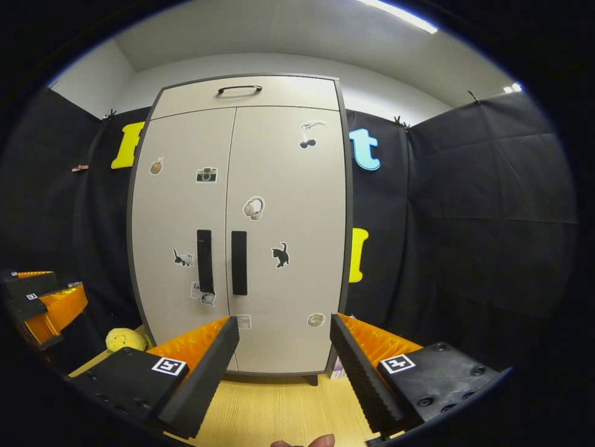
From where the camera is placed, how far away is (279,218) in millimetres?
473

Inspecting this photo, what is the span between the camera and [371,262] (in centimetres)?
104.5

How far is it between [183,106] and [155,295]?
64.3 centimetres

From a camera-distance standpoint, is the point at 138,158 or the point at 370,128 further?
the point at 370,128

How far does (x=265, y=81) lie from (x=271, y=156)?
319 mm

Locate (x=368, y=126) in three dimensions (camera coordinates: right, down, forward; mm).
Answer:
(446, -669, 1038)

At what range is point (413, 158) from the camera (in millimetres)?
1015

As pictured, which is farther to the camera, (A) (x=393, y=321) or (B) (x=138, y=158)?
(A) (x=393, y=321)

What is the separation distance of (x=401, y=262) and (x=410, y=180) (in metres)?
0.554

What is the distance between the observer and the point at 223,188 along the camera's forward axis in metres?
0.483

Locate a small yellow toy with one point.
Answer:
(124, 338)

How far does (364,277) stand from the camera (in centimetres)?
103.4

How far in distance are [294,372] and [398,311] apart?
30.29 inches

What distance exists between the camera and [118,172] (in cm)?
67.5

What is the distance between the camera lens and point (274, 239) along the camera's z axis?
1.550ft

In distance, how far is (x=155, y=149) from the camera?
0.417m

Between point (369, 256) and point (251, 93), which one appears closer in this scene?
point (251, 93)

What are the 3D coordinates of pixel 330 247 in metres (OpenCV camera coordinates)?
(0.085, 0.068, 0.496)
